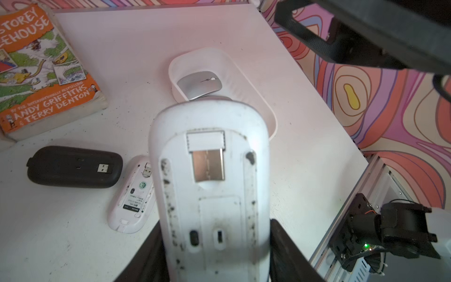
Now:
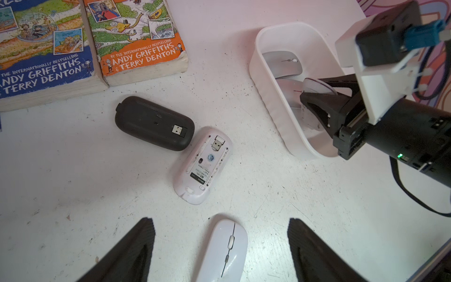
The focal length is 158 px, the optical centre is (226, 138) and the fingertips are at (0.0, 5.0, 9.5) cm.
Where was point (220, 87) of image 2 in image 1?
[146, 115]
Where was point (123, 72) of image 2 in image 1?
[30, 124]
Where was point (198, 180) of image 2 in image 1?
[132, 209]
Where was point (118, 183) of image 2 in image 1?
[43, 239]
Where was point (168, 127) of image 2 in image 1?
[93, 167]
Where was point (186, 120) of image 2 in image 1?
[112, 156]
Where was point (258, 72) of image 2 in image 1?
[178, 96]
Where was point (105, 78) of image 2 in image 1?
[8, 135]
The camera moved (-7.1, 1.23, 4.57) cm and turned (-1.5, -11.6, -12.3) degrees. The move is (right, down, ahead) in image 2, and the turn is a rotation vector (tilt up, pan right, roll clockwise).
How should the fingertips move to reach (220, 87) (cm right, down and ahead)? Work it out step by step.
Same point in image 1: (146, 115)
Lens distortion: small
Without the rotation = (146, 115) rotated by (1.5, 11.6, 12.3) degrees = (189, 100)
Parallax in x = 189 - 220 = -31 px
Pixels from centre = 189 - 226 = -37 px
Depth = (focal length * move right - pixels from centre * move ahead) / parallax = (158 * (-7.1) - (-37) * 4.57) / (-31) = (-1121.8 - (-169.09)) / (-31) = -952.71 / (-31) = 30.7 cm
Right of the camera ~ -1.1 cm
Down from the camera ~ -9.2 cm
From the fingertips = (right, down, depth) - fingertips = (-1.1, -9.2, 30.7) - (0.0, 5.0, 9.5) = (-1.1, -14.2, 21.2) cm
Between the fingers? no
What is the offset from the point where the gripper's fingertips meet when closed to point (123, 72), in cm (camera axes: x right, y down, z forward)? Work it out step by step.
Same point in image 1: (30, 124)
Lens distortion: small
Without the rotation = (30, 124) rotated by (1.5, 11.6, 12.3) degrees = (101, 92)
Parallax in x = 101 - 123 = -22 px
Pixels from centre = 101 - 226 = -125 px
Depth = (focal length * move right - pixels from centre * move ahead) / parallax = (158 * (-7.1) - (-125) * 4.57) / (-22) = (-1121.8 - (-571.25)) / (-22) = -550.55 / (-22) = 25.0 cm
Right of the camera ~ -16.3 cm
Down from the camera ~ -9.8 cm
From the fingertips = (right, down, depth) - fingertips = (-16.3, -9.8, 25.0) - (0.0, 5.0, 9.5) = (-16.3, -14.8, 15.5) cm
Between the fingers? no
